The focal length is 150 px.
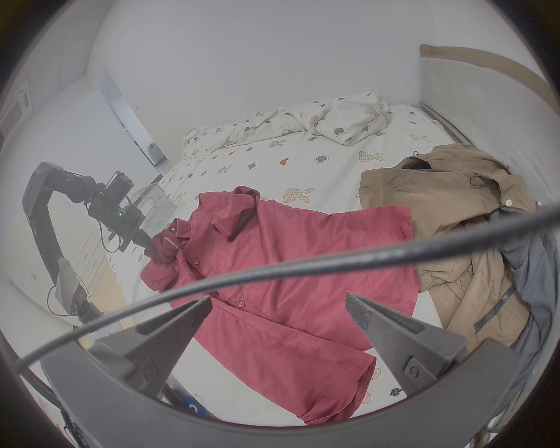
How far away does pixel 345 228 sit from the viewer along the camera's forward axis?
266 millimetres

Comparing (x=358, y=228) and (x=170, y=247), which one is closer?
(x=358, y=228)

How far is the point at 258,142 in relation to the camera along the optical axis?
2.487 ft

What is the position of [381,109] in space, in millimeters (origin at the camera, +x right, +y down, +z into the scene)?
(445, -499, 475)

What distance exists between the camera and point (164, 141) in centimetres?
162.9

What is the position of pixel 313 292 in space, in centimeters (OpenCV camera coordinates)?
(5.4, 10.6, 22.1)

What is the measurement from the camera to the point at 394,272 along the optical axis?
0.588 ft

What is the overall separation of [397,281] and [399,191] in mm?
180

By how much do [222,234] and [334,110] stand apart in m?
0.64

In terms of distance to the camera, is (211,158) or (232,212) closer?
(232,212)

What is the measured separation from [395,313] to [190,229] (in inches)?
20.94

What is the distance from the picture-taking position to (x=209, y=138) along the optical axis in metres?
1.04

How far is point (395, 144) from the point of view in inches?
15.88

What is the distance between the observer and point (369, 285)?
0.19 metres

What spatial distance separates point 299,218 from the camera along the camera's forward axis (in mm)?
326

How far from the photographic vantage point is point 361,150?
16.92 inches

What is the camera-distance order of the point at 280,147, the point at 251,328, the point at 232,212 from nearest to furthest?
the point at 251,328, the point at 232,212, the point at 280,147

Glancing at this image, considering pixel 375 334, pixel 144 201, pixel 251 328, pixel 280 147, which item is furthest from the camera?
pixel 280 147

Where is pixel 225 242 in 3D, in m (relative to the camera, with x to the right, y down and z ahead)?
(-0.136, 0.043, 0.365)

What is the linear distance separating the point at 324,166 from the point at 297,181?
0.10m

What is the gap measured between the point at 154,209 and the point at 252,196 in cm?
44.3

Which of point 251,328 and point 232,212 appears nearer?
point 251,328

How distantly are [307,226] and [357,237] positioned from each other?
0.331 feet
